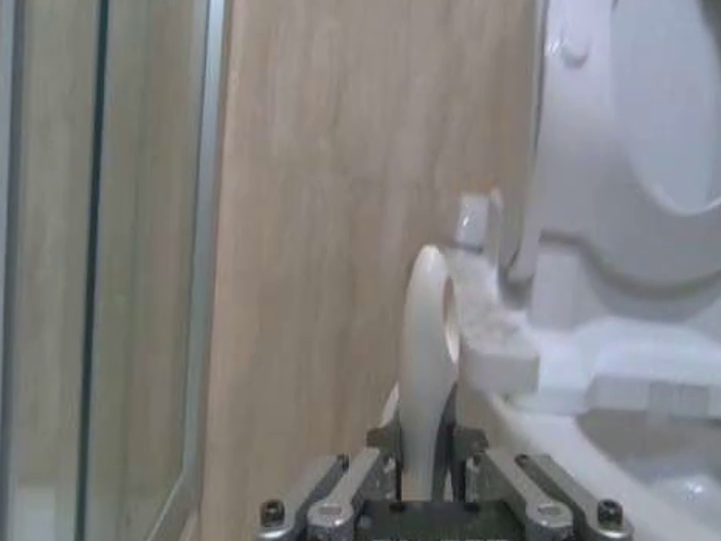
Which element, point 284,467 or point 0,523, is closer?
point 0,523

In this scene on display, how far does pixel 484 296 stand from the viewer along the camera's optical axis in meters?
0.56

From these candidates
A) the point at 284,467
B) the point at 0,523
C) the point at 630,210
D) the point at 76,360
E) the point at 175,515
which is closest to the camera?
the point at 0,523

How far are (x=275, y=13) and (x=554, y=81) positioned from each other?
1.638ft

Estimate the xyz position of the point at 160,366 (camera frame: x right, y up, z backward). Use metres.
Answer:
(-0.316, -0.115, -0.826)

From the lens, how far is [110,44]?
53.0 cm

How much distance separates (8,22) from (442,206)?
64.8cm

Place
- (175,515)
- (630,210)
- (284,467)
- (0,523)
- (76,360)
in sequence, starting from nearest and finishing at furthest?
1. (0,523)
2. (76,360)
3. (630,210)
4. (175,515)
5. (284,467)

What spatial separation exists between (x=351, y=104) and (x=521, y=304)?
1.417 feet

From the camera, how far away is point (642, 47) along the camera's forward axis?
63.6 cm

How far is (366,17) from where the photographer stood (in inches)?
34.33

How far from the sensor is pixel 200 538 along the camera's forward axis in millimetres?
894

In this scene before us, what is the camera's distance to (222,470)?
900 mm

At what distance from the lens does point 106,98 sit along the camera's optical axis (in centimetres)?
52.4

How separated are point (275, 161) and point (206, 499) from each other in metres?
0.46

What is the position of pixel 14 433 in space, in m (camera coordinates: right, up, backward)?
(-0.272, -0.097, -0.419)

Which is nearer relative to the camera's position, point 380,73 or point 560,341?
point 560,341

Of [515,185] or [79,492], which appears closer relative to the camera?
[79,492]

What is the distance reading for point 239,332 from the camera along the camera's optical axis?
2.884 feet

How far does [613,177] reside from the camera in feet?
1.80

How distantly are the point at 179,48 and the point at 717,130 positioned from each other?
75.3 cm

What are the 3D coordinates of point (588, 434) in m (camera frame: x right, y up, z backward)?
(0.262, -0.143, -0.556)
